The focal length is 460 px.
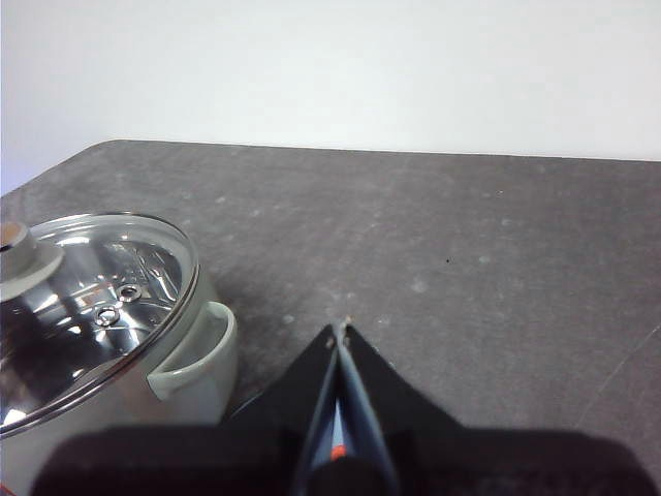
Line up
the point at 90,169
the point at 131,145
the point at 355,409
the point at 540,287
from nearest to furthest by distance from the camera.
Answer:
1. the point at 355,409
2. the point at 540,287
3. the point at 90,169
4. the point at 131,145

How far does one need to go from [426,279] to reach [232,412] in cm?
24.5

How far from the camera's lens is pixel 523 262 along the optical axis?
520 mm

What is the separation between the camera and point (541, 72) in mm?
654

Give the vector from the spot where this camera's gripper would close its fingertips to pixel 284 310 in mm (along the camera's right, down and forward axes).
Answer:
(-59, 43, 369)

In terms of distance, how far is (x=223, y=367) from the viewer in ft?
1.184

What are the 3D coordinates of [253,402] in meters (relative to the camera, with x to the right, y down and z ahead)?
(-0.016, 0.029, 0.086)

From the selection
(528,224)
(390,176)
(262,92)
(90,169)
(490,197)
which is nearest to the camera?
(528,224)

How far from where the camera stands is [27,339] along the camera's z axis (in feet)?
1.356

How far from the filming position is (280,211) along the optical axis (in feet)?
2.218

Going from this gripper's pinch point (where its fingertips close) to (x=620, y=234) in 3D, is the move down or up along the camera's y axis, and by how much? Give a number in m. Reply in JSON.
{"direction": "up", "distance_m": 0.040}

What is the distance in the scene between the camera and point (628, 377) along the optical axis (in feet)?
1.271

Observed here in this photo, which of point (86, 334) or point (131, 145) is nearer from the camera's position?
point (86, 334)

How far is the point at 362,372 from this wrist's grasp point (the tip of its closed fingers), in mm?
35

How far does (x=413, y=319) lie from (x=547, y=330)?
12.4 cm

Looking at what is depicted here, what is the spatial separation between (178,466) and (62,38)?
107.9cm

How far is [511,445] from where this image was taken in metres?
0.055

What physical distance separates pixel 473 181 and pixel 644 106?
9.56 inches

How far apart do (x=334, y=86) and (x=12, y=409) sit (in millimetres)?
618

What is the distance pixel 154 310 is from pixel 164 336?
15.5 cm

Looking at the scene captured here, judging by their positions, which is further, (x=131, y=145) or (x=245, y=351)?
(x=131, y=145)

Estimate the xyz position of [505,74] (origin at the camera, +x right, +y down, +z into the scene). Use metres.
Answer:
(0.239, -0.247, 0.672)

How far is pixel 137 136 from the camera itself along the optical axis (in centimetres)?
98.7

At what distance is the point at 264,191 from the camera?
73.0 cm

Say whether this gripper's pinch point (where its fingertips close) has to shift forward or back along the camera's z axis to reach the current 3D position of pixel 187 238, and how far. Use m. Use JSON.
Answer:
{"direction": "forward", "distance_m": 0.250}

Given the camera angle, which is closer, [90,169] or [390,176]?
[390,176]

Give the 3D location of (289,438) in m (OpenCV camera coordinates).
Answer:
(-0.007, 0.026, 0.064)
